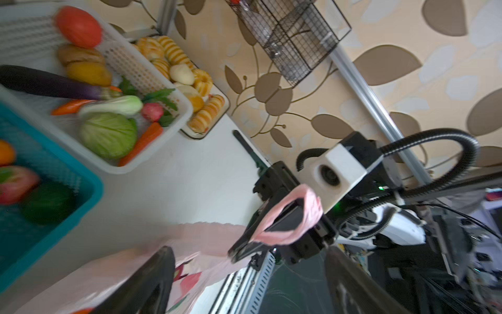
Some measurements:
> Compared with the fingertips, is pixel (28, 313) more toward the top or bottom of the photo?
Pixel (28, 313) is closer to the bottom edge than the fingertips.
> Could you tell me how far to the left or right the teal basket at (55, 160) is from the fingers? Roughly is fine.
Best guess: 33 centimeters to the left.
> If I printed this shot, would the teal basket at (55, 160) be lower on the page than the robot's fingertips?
No.
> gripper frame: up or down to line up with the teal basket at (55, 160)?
It's down in the gripper's frame.
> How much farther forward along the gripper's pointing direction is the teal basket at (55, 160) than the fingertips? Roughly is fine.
Around 21 centimeters to go.
